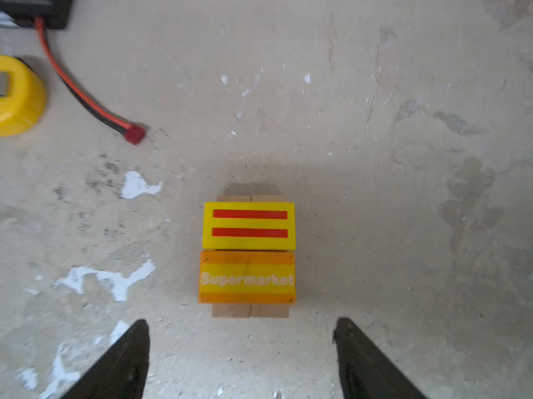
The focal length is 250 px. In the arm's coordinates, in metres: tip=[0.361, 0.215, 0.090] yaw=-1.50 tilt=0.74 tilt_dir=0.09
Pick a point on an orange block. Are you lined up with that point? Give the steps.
Orange block: pixel (247, 278)
Going straight down, the gripper lands at: (240, 308)
Offset right in the picture ≈ 0.004 m
Offset up in the picture ≈ 0.018 m
Picture right, in the arm's axes = (cos(yaw), sin(yaw)) = (cos(-1.50), sin(-1.50)) = (0.071, -0.997)
Picture up, in the arm's axes = (-sin(yaw), cos(yaw)) = (0.997, 0.071)
Move = offset right × picture right + offset up × picture up = 0.004 × (0.071, -0.997) + 0.018 × (0.997, 0.071) = (0.018, -0.003) m
Goal = tip + move = (0.361, 0.215) + (0.018, -0.003) = (0.379, 0.212) m
Distance to move = √(0.018² + (-0.003)²) = 0.018 m
Lined up (within 0.02 m)? 0.018 < 0.02, so yes
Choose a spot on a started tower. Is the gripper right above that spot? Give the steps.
Started tower: pixel (248, 253)
Going straight down, the gripper lands at: (240, 308)
Offset right in the picture ≈ 0.005 m
Offset up in the picture ≈ 0.031 m
Picture right, in the arm's axes = (cos(yaw), sin(yaw)) = (cos(-1.50), sin(-1.50)) = (0.071, -0.997)
Picture up, in the arm's axes = (-sin(yaw), cos(yaw)) = (0.997, 0.071)
Move = offset right × picture right + offset up × picture up = 0.005 × (0.071, -0.997) + 0.031 × (0.997, 0.071) = (0.031, -0.003) m
Goal = tip + move = (0.361, 0.215) + (0.031, -0.003) = (0.392, 0.212) m
Distance to move = √(0.031² + (-0.003)²) = 0.031 m
Lined up (within 0.02 m)? 0.031 ≥ 0.02, so no
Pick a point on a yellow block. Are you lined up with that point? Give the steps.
Yellow block: pixel (249, 225)
Going straight down, the gripper lands at: (240, 308)
Offset right in the picture ≈ 0.005 m
Offset up in the picture ≈ 0.048 m
Picture right, in the arm's axes = (cos(yaw), sin(yaw)) = (cos(-1.50), sin(-1.50)) = (0.071, -0.997)
Picture up, in the arm's axes = (-sin(yaw), cos(yaw)) = (0.997, 0.071)
Move = offset right × picture right + offset up × picture up = 0.005 × (0.071, -0.997) + 0.048 × (0.997, 0.071) = (0.048, -0.002) m
Goal = tip + move = (0.361, 0.215) + (0.048, -0.002) = (0.409, 0.213) m
Distance to move = √(0.048² + (-0.002)²) = 0.048 m
Lined up (within 0.02 m)? 0.048 ≥ 0.02, so no
